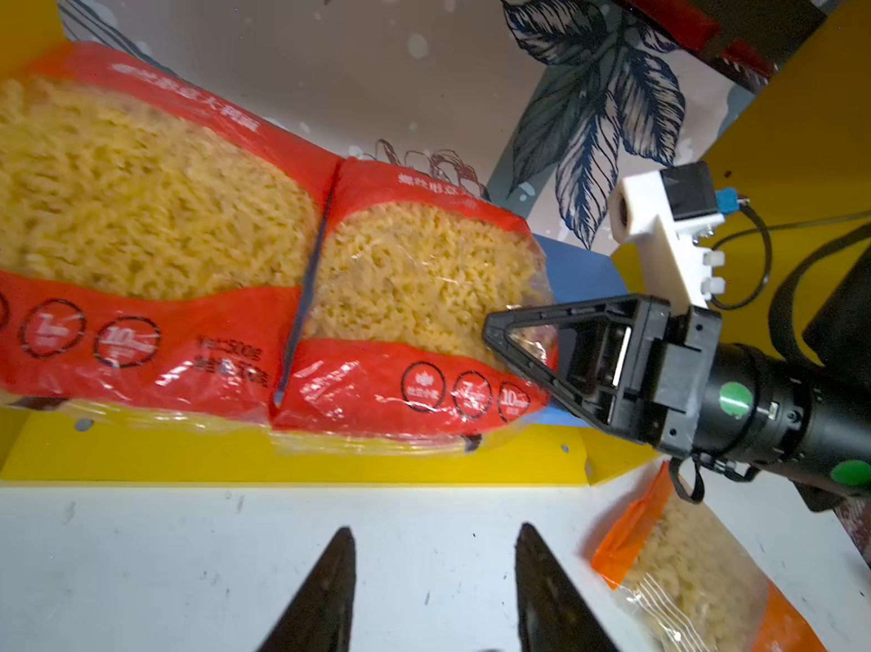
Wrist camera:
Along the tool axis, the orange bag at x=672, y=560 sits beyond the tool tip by 16.0 cm.
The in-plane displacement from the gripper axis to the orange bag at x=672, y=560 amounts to 22.5 cm right and 25.6 cm down.
